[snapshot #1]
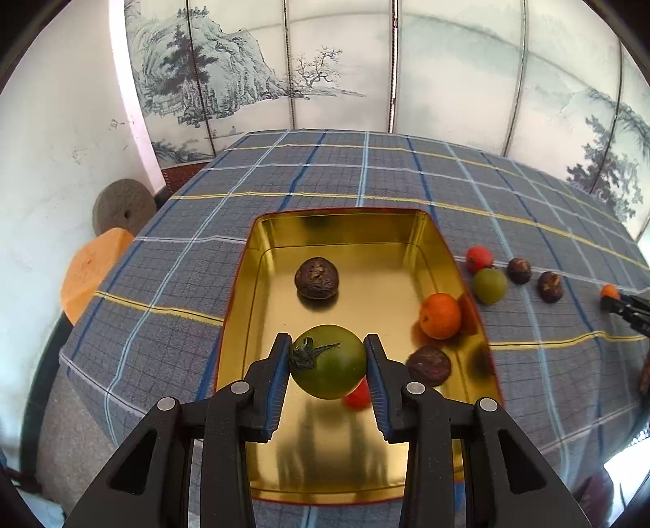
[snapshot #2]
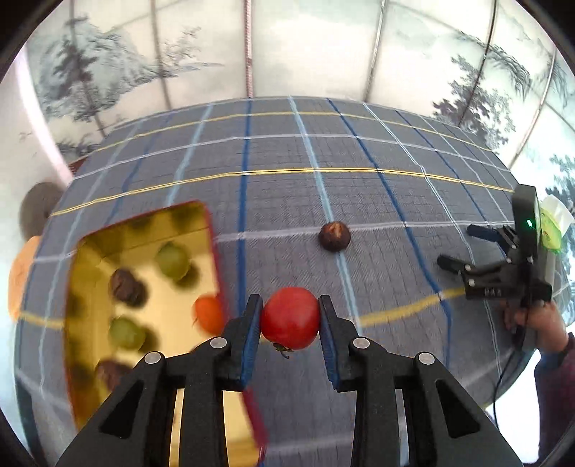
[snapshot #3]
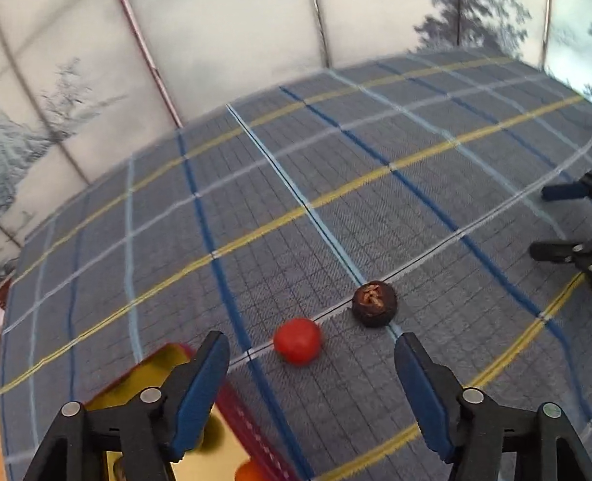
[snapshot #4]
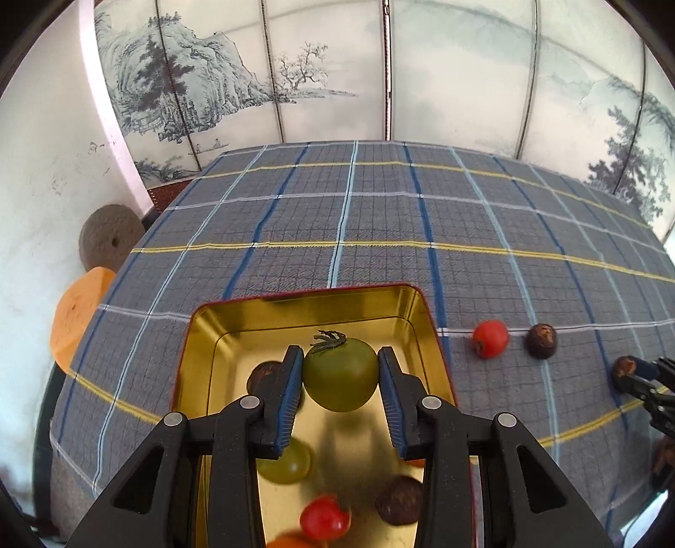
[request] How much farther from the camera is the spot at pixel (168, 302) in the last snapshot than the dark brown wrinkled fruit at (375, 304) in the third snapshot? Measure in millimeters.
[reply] 53
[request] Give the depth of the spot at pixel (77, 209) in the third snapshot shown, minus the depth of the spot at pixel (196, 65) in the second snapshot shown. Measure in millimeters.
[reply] -230
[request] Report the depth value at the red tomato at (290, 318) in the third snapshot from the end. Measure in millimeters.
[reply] 99
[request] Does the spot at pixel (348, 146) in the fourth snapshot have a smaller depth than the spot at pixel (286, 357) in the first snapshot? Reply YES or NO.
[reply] NO
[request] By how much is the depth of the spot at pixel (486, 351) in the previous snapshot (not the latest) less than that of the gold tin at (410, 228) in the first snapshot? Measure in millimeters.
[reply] 77
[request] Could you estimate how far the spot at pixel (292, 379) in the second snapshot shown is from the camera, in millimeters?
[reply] 164
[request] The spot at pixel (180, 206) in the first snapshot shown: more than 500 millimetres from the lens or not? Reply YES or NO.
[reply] NO
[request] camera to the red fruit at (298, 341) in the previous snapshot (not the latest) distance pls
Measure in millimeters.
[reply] 188
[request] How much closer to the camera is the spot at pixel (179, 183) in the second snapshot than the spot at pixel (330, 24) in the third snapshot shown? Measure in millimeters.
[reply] 435
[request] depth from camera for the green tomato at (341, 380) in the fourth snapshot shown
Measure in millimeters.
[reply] 105
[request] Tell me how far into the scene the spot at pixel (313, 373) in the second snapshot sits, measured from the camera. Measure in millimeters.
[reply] 167
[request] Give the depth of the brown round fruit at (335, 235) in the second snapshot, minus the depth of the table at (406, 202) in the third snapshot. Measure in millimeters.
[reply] -52
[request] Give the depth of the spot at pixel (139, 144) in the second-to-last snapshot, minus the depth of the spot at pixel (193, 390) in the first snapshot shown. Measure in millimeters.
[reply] 665
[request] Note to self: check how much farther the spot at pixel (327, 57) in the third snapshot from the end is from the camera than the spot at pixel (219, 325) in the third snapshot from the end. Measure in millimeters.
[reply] 463
